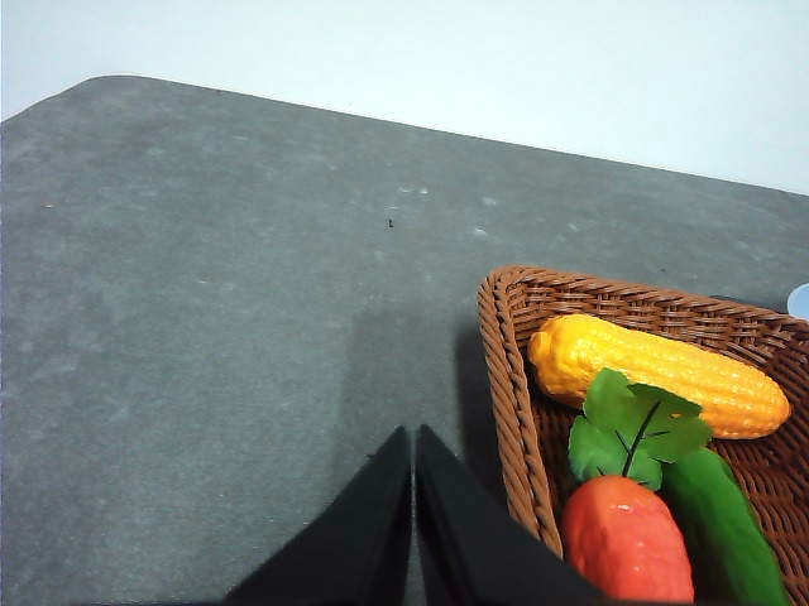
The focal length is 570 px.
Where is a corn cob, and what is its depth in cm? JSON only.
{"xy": [742, 403], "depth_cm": 28.4}
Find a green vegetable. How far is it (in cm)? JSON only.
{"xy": [636, 428], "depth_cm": 23.2}
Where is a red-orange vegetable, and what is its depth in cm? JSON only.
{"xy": [622, 535], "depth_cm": 19.7}
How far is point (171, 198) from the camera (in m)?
0.445
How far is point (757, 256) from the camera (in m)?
0.570
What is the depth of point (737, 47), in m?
0.680
